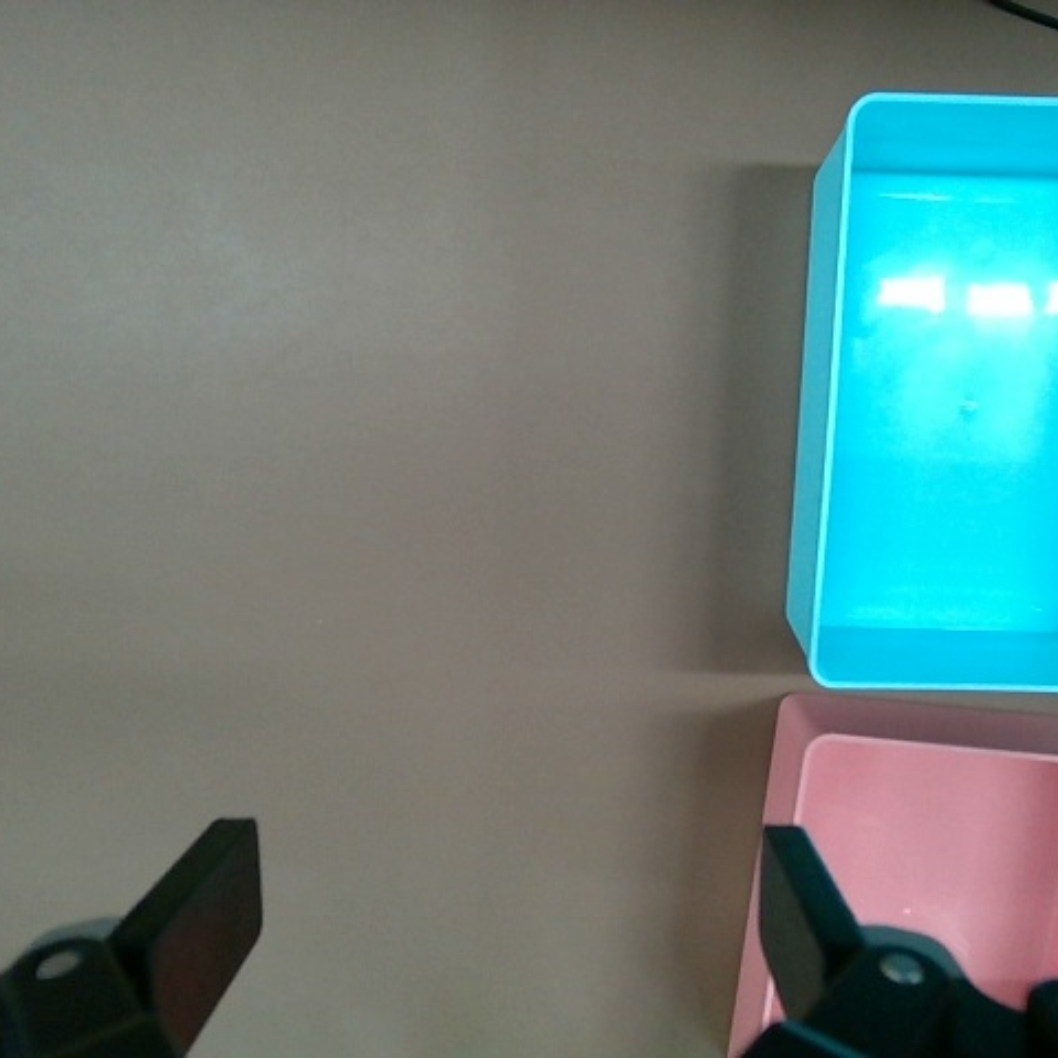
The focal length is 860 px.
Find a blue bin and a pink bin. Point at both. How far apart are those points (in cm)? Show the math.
Blue bin: pixel (1041, 329), depth ≈ 54.8 cm
Pink bin: pixel (1026, 838), depth ≈ 59.4 cm
Offset across the image ≈ 34.7 cm
Depth offset = 59.4 − 54.8 = 4.6 cm
Straight-line distance = √(offset across the image² + depth offset²) = √(34.7² + 4.6²) = 35.0 cm
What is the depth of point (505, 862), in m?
0.605
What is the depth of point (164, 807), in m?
0.600
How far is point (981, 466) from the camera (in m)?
0.562
